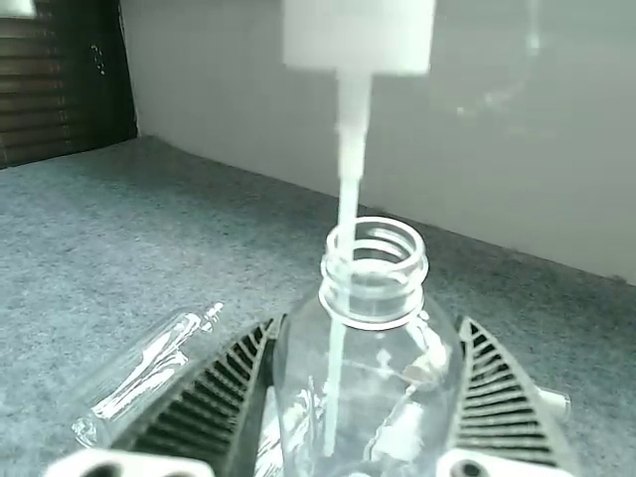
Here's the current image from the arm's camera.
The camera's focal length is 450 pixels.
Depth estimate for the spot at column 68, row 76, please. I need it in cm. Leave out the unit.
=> 61.7
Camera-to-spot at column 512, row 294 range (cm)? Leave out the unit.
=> 38.3
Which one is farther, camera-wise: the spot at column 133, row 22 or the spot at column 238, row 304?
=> spot at column 133, row 22
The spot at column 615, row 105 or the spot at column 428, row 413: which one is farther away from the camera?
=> spot at column 615, row 105
